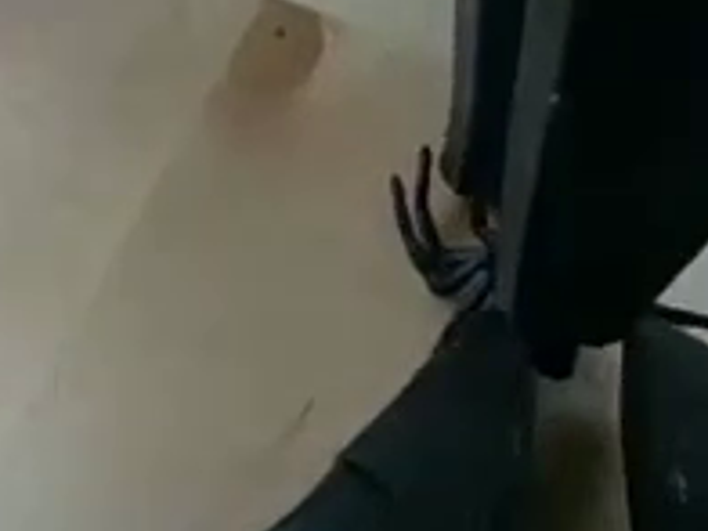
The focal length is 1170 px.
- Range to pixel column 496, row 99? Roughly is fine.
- 0.11 m
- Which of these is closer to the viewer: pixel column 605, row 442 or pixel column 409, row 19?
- pixel column 605, row 442
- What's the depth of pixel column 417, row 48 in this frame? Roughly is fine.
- 0.13 m
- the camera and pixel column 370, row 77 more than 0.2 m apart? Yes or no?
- no
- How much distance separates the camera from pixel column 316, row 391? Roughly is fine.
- 0.11 m
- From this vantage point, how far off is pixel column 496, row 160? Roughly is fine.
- 0.11 m
